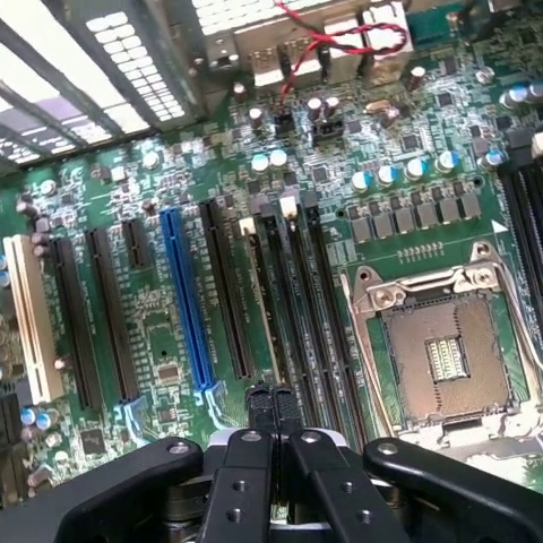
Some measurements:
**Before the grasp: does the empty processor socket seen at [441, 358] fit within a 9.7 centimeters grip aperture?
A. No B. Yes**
B. Yes

